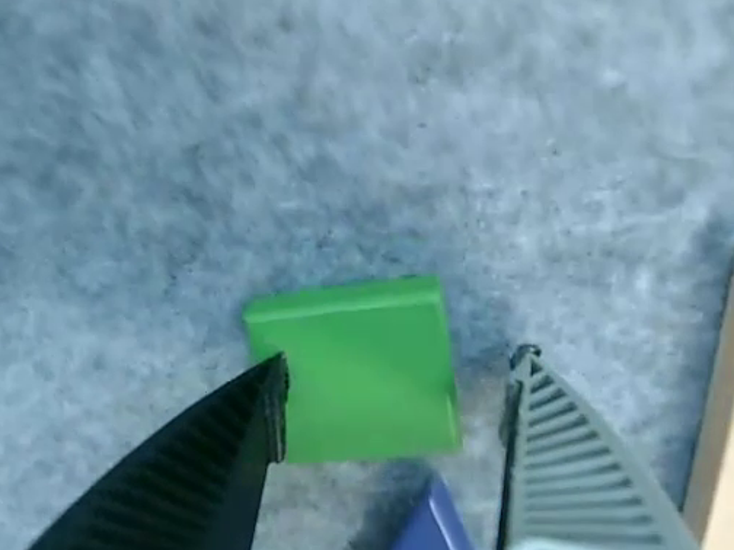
Tell me the distance between the camera and the green square. Answer in millimetres. Answer in a sentence.
The camera's distance to the green square comes out to 113 millimeters.
Find the true width of the green square. Answer in millimetres. Answer in a sentence.
The green square measures 28 millimeters across.
